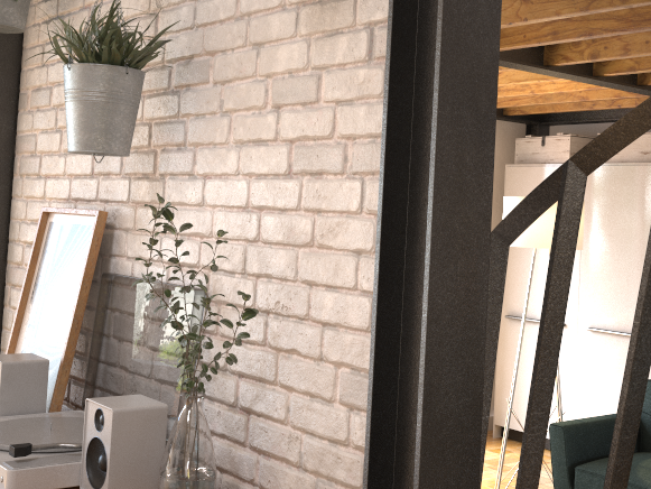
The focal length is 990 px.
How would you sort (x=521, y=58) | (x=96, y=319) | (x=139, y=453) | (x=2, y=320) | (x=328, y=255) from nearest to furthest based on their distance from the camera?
1. (x=328, y=255)
2. (x=139, y=453)
3. (x=96, y=319)
4. (x=2, y=320)
5. (x=521, y=58)

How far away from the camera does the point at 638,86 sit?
534cm

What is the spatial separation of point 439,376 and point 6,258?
2218mm

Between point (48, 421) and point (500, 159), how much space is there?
18.1 feet

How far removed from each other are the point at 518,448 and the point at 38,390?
16.3 ft

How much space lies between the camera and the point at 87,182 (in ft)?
9.44

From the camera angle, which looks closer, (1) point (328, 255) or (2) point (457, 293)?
(2) point (457, 293)

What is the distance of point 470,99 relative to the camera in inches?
62.0

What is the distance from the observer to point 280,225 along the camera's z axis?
2.07m

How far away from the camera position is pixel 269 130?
6.93ft

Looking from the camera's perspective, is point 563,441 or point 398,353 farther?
point 563,441

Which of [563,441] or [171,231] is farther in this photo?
[563,441]

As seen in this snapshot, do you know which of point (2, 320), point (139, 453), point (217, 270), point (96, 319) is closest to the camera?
point (139, 453)

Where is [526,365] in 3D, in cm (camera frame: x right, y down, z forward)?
(143, 86, 704)

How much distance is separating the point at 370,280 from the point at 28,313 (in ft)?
4.85

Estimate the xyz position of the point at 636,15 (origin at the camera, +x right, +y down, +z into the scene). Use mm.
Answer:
(1274, -936, 3923)

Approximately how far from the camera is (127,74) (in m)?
2.32

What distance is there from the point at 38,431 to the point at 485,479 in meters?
4.23

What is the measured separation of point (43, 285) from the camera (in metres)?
2.92

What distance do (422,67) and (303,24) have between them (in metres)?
0.45

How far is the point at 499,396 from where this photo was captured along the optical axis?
286 inches

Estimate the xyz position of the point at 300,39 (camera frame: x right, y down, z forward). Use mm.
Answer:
(-51, -420, 2026)

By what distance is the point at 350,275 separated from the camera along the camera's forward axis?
1.87 m
